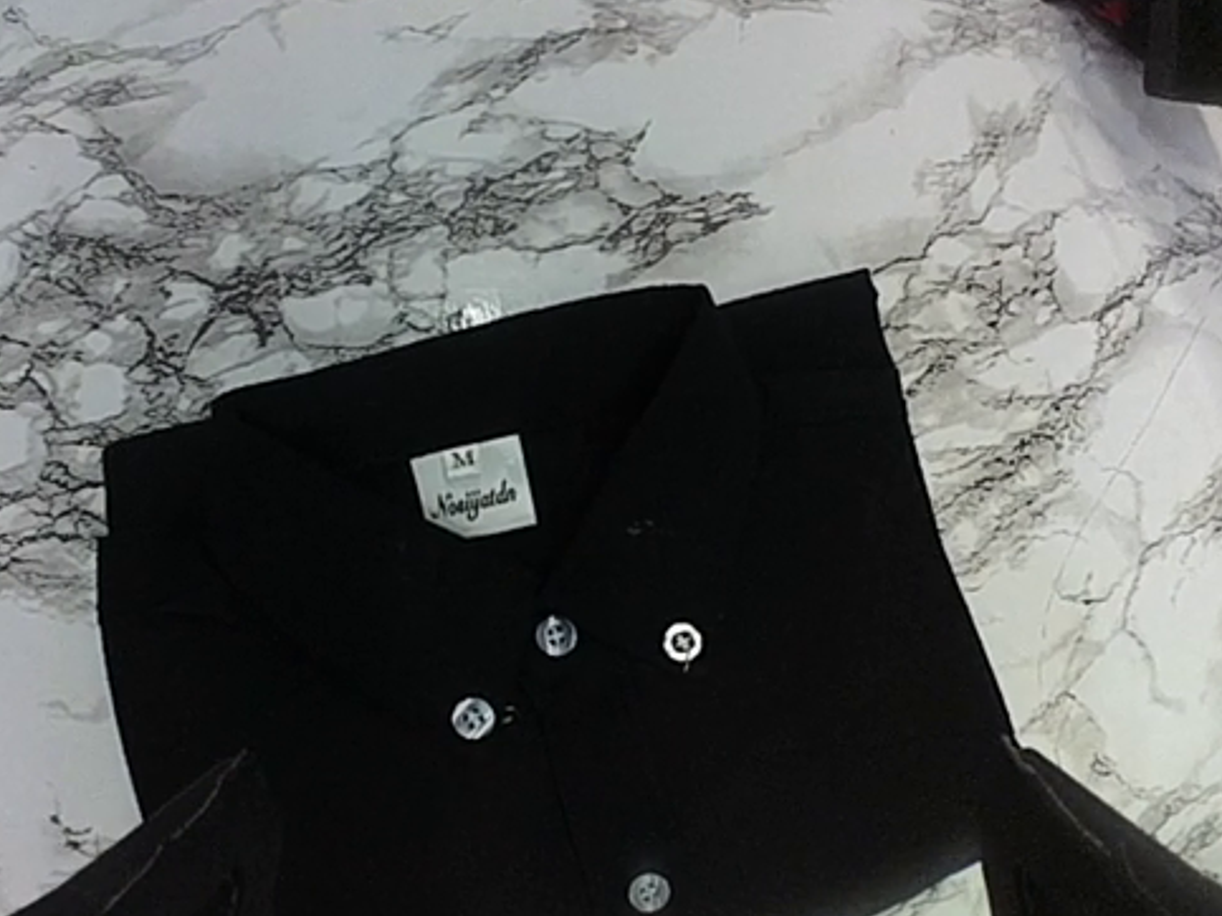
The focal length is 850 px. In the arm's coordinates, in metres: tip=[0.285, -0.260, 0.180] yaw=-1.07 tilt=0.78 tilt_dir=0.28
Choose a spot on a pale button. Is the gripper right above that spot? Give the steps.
Pale button: at (471, 717)
Spot straight below the gripper: (528, 723)
Error right in the image ≈ -0.016 m
Error up in the image ≈ 0.003 m
Image right, in the arm's axes = (cos(yaw), sin(yaw)) = (cos(-1.07), sin(-1.07)) = (0.480, -0.877)
Image up, in the arm's axes = (-sin(yaw), cos(yaw)) = (0.877, 0.480)
Move = error right * image right + error up * image up = -0.016 * (0.480, -0.877) + 0.003 * (0.877, 0.480) = (-0.005, 0.015) m
New position = tip + move = (0.285, -0.260) + (-0.005, 0.015) = (0.280, -0.245) m
Distance to move = sqrt((-0.005)^2 + 0.015^2) = 0.016 m
Lined up (within 0.02 m)? 0.016 < 0.02, so yes
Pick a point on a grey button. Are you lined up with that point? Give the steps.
Grey button: at (557, 633)
Spot straight below the gripper: (528, 723)
Error right in the image ≈ 0.009 m
Error up in the image ≈ 0.026 m
Image right, in the arm's axes = (cos(yaw), sin(yaw)) = (cos(-1.07), sin(-1.07)) = (0.480, -0.877)
Image up, in the arm's axes = (-sin(yaw), cos(yaw)) = (0.877, 0.480)
Move = error right * image right + error up * image up = 0.009 * (0.480, -0.877) + 0.026 * (0.877, 0.480) = (0.027, 0.005) m
New position = tip + move = (0.285, -0.260) + (0.027, 0.005) = (0.312, -0.255) m
Distance to move = sqrt(0.027^2 + 0.005^2) = 0.027 m
Lined up (within 0.02 m)? 0.027 >= 0.02, so no
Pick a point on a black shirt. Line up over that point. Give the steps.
Black shirt: at (681, 717)
Spot straight below the gripper: (528, 723)
Error right in the image ≈ 0.043 m
Error up in the image ≈ 0.002 m
Image right, in the arm's axes = (cos(yaw), sin(yaw)) = (cos(-1.07), sin(-1.07)) = (0.480, -0.877)
Image up, in the arm's axes = (-sin(yaw), cos(yaw)) = (0.877, 0.480)
Move = error right * image right + error up * image up = 0.043 * (0.480, -0.877) + 0.002 * (0.877, 0.480) = (0.022, -0.037) m
New position = tip + move = (0.285, -0.260) + (0.022, -0.037) = (0.307, -0.297) m
Distance to move = sqrt(0.022^2 + (-0.037)^2) = 0.043 m
Already lined up (within 0.02 m)? 0.043 >= 0.02, so no
